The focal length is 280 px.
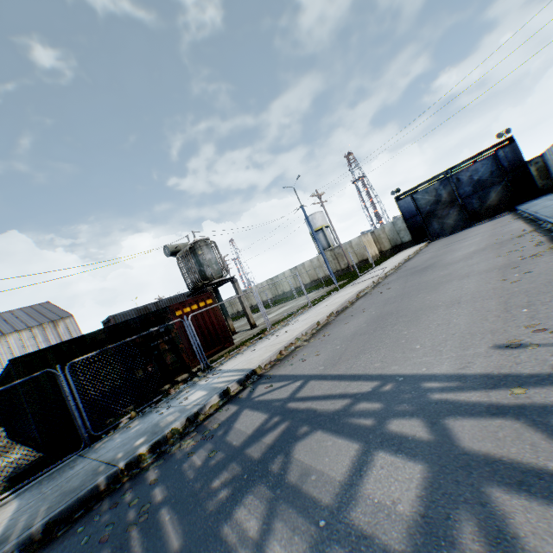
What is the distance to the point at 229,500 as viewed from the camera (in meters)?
3.14

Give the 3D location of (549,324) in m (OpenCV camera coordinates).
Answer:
(3.86, 0.68, 3.90)

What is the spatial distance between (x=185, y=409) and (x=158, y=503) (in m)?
3.08

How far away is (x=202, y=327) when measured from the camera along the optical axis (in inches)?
521

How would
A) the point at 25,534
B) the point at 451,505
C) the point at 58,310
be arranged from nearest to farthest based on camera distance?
the point at 451,505
the point at 25,534
the point at 58,310

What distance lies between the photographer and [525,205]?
870 inches

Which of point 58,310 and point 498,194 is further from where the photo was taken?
point 58,310

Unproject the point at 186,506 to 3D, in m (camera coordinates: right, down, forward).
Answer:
(-1.10, 2.80, 3.36)

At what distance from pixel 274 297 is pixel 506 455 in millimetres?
39877

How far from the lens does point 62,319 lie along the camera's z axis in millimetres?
45844

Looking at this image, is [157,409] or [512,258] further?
[512,258]

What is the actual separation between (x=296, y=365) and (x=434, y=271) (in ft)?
26.6

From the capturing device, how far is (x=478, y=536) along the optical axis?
1.80 meters

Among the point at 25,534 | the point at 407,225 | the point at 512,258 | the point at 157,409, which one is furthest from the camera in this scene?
the point at 407,225

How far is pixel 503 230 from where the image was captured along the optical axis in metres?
15.1

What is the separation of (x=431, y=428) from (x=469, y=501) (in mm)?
911

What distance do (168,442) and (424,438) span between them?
4867mm

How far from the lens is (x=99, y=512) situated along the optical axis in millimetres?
4074

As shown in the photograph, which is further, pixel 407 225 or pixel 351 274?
pixel 407 225

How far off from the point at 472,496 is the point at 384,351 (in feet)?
11.5

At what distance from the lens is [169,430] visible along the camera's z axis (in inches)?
225

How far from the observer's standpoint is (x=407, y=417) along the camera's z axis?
3.24 metres

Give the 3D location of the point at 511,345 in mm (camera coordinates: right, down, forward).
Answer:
(3226, 945, 3803)
